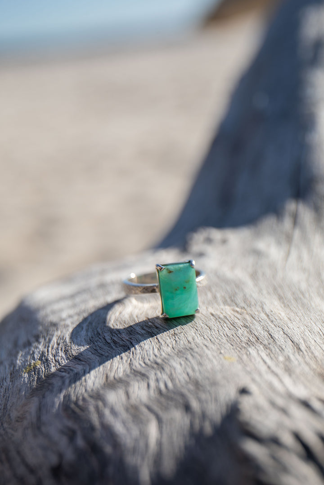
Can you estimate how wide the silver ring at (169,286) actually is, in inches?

0.7 inches.

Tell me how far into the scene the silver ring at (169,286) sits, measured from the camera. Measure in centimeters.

13.1 centimeters.

